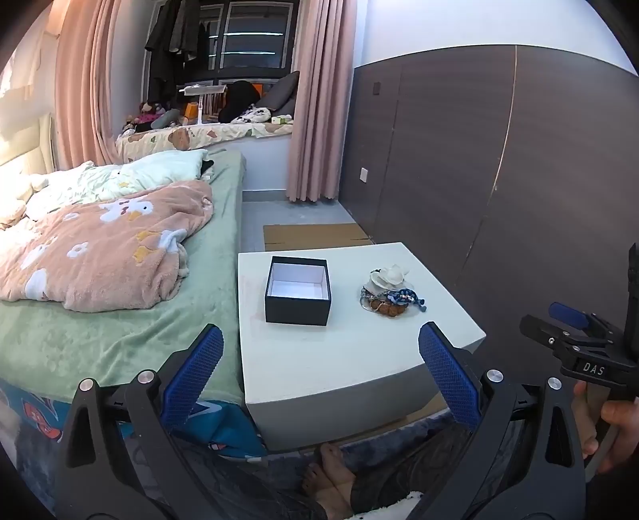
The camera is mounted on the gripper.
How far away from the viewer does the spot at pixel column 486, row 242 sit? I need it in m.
approx. 0.734 metres
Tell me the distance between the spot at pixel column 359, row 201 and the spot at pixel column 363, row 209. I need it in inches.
approx. 3.2 inches
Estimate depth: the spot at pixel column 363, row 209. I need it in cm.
approx. 170.3 centimetres
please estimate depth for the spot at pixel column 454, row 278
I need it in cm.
approx. 90.4 centimetres
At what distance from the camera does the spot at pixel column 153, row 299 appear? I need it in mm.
approx. 383 millimetres
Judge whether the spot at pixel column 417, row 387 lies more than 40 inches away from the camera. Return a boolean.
false
